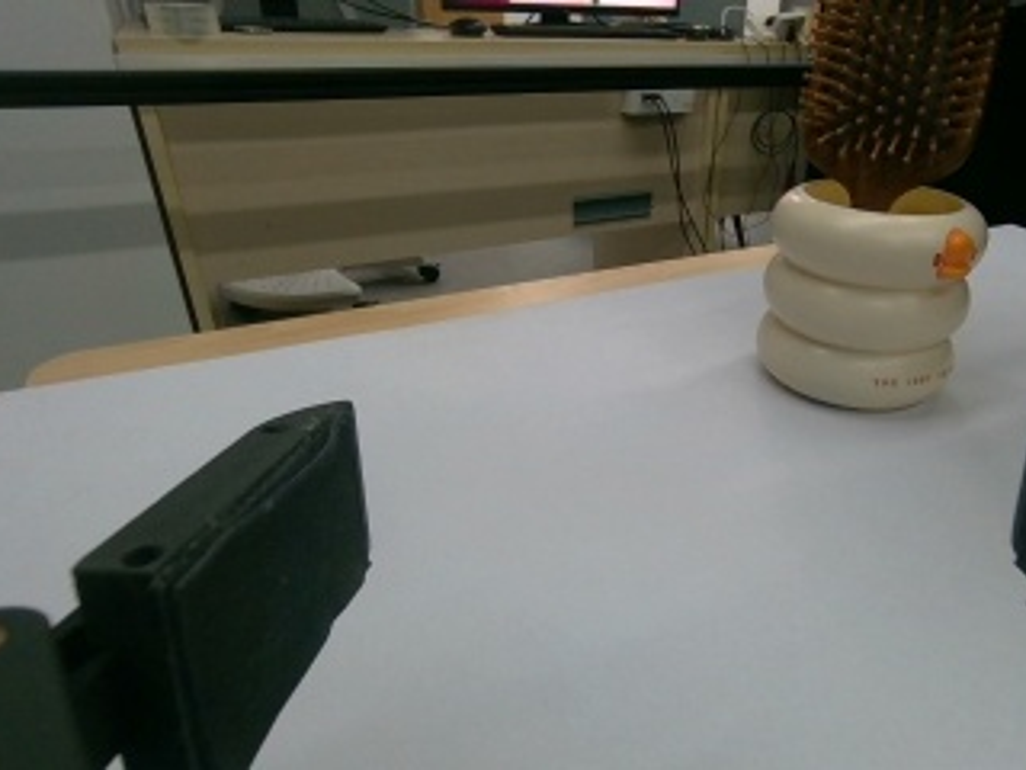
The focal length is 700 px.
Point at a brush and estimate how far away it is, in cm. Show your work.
Pixel: (896, 88)
Edges: (803, 105), (982, 105)
Apparent size = 982 - 803 = 179 px
Real size ≈ 8.1 cm
Distance from the camera = focal length × real size / apparent size = 700 × 8.1 / 179 = 31.7 cm
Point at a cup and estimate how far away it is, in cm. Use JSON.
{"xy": [870, 303], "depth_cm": 32.3}
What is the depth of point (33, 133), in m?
1.06
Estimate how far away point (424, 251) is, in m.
1.50
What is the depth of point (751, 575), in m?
0.25
